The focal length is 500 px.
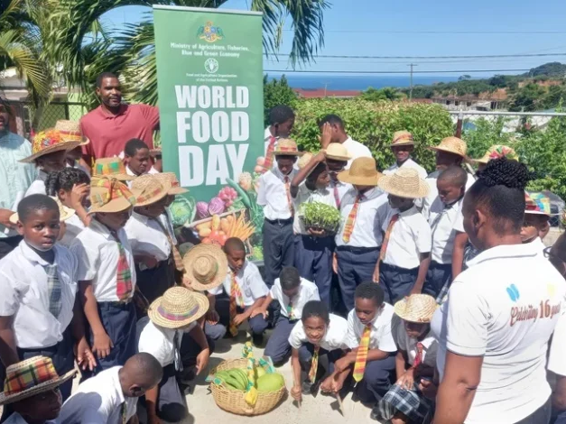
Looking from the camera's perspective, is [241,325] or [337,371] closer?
[337,371]

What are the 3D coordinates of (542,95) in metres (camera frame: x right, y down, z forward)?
(15.01, -6.77, 29.18)

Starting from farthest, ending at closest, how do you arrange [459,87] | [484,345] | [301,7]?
[459,87] > [301,7] > [484,345]

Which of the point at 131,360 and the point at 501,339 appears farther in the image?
the point at 131,360

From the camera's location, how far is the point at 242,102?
5987mm

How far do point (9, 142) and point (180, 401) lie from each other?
98.8 inches

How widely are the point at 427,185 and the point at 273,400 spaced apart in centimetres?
229

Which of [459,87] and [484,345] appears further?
[459,87]

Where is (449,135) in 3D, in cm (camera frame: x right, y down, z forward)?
(272, -125, 826)

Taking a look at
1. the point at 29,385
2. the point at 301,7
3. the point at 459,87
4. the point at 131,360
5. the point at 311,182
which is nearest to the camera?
the point at 29,385

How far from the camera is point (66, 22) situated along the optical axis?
732cm

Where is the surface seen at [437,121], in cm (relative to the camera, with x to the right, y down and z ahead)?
(255, -150, 831)

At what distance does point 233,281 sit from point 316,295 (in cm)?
89

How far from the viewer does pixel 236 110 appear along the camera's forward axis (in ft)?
19.6

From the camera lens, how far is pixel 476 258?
2.15 metres

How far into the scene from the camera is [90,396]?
2.96m

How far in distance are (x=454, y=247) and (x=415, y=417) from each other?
1367 mm

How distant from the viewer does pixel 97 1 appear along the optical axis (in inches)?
285

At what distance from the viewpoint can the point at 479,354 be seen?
79.9 inches

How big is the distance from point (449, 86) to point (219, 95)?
62.4 m

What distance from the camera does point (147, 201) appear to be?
4.04 m

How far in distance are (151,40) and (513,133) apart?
6.53 metres

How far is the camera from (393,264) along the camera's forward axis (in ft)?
15.1
